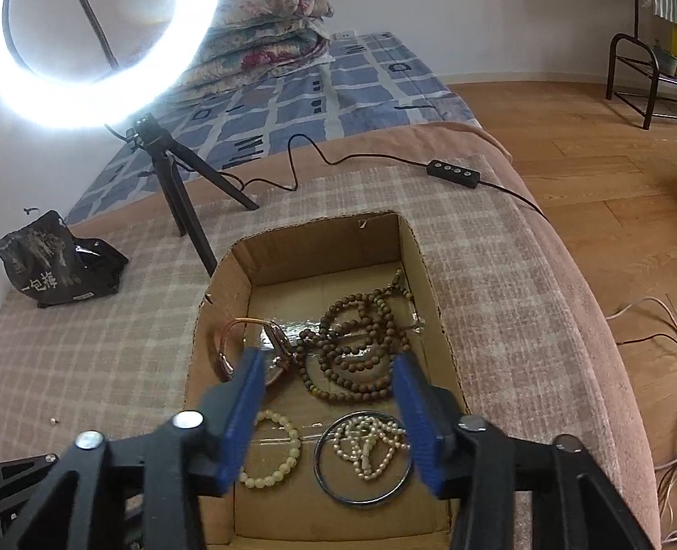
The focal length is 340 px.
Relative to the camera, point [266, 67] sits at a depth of 92.8 centimeters.
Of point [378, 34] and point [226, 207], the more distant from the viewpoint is point [378, 34].
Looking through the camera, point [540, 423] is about 20.2 centimeters away.
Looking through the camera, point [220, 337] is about 26.8 centimeters away.
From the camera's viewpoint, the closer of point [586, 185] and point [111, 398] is point [111, 398].
